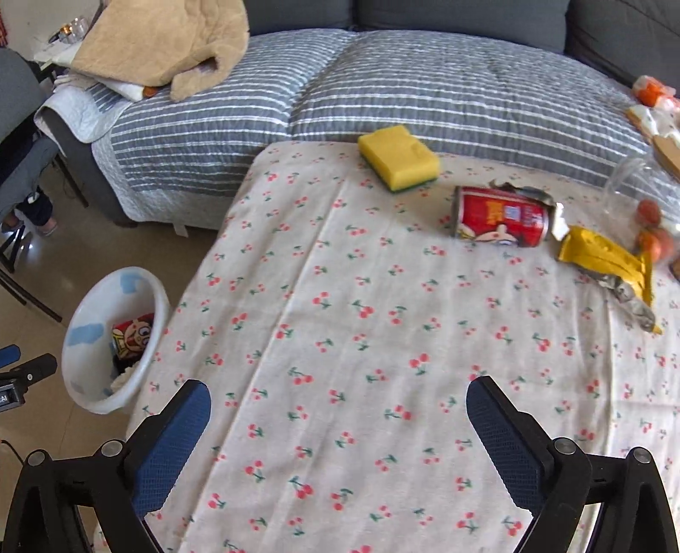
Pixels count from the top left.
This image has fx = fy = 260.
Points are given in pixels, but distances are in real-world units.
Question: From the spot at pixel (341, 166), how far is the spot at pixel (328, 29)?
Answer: 59.8 cm

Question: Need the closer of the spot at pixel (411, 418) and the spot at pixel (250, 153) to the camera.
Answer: the spot at pixel (411, 418)

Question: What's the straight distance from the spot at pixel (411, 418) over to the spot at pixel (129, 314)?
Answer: 39.7 cm

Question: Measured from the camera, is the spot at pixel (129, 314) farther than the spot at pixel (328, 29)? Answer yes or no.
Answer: no

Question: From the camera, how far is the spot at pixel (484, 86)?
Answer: 34.8 cm

